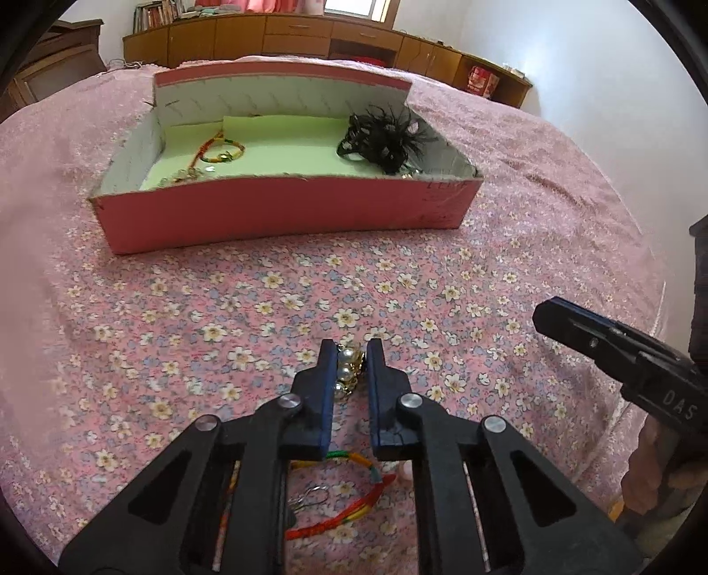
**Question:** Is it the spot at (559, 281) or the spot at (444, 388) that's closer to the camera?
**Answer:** the spot at (444, 388)

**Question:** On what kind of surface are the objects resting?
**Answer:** The objects are resting on a pink cloth with a floral pattern.

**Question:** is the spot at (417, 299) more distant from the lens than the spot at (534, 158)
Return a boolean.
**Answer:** false

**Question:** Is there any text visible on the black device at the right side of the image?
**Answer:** Yes, there is.

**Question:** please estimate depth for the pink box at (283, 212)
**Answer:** 14.7cm

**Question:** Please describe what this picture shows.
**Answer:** A black two-jawed gripper holds a small shiny ornament above a floral cloth, with a braided multicoloured band beneath it and an open box of accessories behind, while part of another black device and a hand appear at the right.

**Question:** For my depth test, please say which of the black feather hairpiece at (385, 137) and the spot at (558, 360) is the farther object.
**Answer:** the black feather hairpiece at (385, 137)

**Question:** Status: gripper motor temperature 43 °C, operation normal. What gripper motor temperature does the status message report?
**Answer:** The reported gripper motor temperature is 43 °C.

